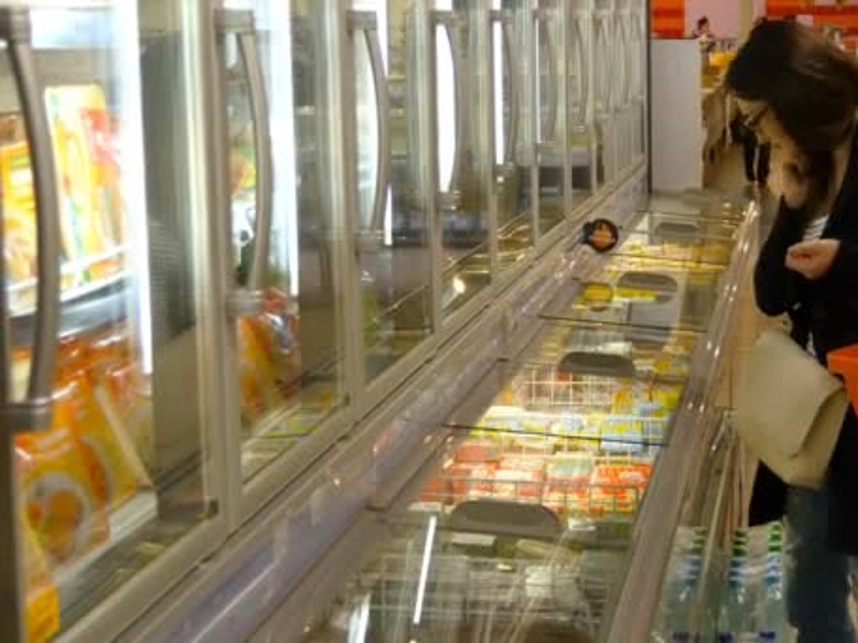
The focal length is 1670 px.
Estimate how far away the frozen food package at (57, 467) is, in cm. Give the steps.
Edge pixels: (54, 399), (108, 535)
True size ≈ 15.9 cm
Size in pixels = √((108 - 54)² + (535 - 399)²) = 146 px
Depth = focal length × true size / size in pixels = 1670 × 15.9 / 146 = 181.9 cm
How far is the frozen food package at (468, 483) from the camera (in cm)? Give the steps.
Edge pixels: (447, 480), (492, 480)
True size ≈ 8.0 cm
Size in pixels = 492 - 447 = 45 px
Depth = focal length × true size / size in pixels = 1670 × 8.0 / 45 = 296.9 cm
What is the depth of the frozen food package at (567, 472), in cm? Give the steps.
Edge pixels: (545, 470), (593, 470)
True size ≈ 9.0 cm
Size in pixels = 593 - 545 = 48 px
Depth = focal length × true size / size in pixels = 1670 × 9.0 / 48 = 313.1 cm
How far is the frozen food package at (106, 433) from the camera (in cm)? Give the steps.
Edge pixels: (79, 376), (133, 494)
True size ≈ 15.1 cm
Size in pixels = √((133 - 79)² + (494 - 376)²) = 130 px
Depth = focal length × true size / size in pixels = 1670 × 15.1 / 130 = 194.0 cm
